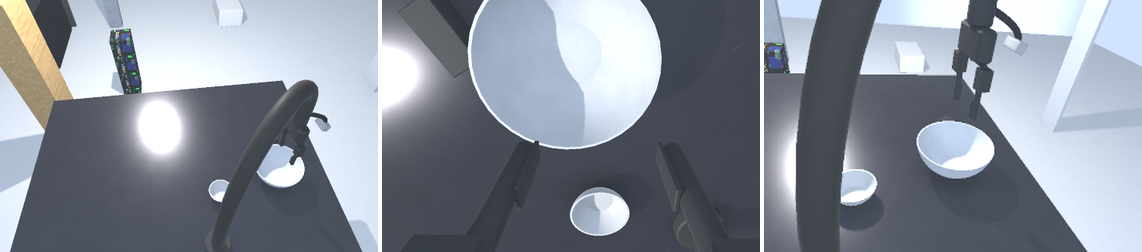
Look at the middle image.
Q: Give the horizontal offset in the image from the fingertips to the block at x=440, y=29. In millimetres, please. Count right as positive.
A: -167
Q: How far forward until the jaws are level with the block at x=440, y=29 in millimetres?
A: 143
